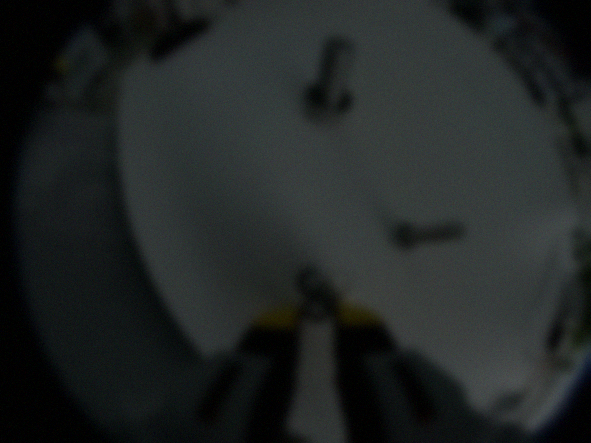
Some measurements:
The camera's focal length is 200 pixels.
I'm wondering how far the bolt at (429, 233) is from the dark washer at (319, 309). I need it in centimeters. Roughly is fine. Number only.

8

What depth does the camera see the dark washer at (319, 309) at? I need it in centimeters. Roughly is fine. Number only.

12

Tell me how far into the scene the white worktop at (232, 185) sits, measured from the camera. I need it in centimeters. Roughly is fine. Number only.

13

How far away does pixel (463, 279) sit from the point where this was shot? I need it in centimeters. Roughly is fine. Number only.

13

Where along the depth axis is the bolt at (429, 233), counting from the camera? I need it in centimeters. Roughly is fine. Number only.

9

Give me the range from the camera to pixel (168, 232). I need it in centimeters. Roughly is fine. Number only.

12

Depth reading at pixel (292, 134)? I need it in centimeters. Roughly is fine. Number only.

14

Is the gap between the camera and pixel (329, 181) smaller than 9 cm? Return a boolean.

false

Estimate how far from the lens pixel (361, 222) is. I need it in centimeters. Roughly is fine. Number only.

13

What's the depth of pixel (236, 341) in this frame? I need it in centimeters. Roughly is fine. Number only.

11

